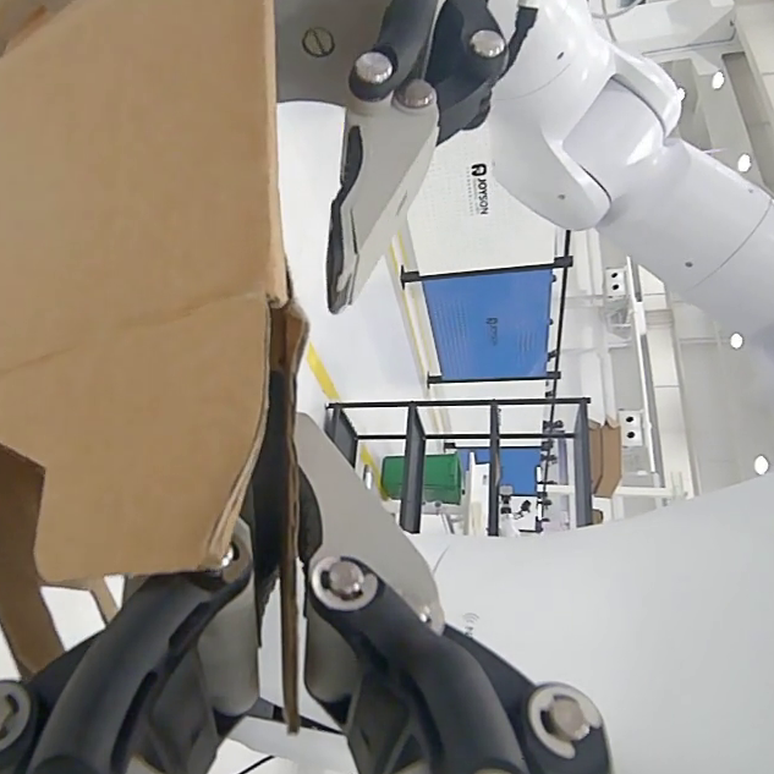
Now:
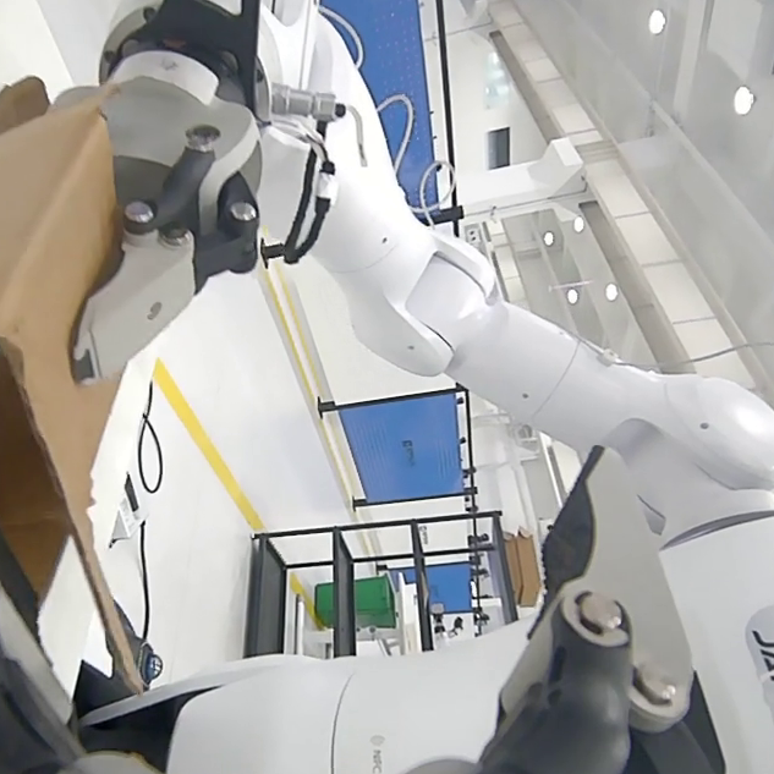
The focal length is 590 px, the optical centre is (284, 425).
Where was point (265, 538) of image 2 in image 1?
[339, 408]
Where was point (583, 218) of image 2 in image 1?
[725, 72]
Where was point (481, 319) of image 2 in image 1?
[655, 164]
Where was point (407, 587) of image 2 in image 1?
[478, 467]
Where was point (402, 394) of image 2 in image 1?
[492, 267]
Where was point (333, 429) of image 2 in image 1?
[414, 301]
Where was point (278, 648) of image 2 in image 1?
hidden
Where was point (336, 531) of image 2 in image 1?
[412, 406]
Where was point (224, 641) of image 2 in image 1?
hidden
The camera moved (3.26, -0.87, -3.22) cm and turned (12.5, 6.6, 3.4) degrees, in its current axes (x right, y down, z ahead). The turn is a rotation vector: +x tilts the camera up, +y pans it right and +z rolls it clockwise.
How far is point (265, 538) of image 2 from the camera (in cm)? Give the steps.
In image 1: (339, 408)
Lens distortion: small
With the camera's turn undone = (339, 408) rotated by (-12.5, -6.6, -3.4) degrees = (274, 537)
Shift in x = 274 - 265 = 9 px, too small to triangulate
Depth: about 266.6 cm
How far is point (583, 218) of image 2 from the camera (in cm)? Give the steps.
In image 1: (725, 72)
Lens distortion: too large to triangulate
Depth: about 551.3 cm
